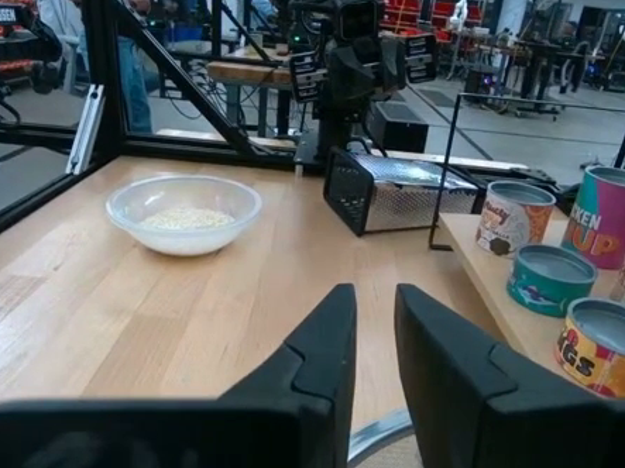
estimated depth of the surface at (349, 48) = 54.8 centimeters
Euclidean the surface at (349, 48)–the surface at (347, 260) = 25.7 centimeters
the surface at (432, 371) observed depth = 7.9 centimeters
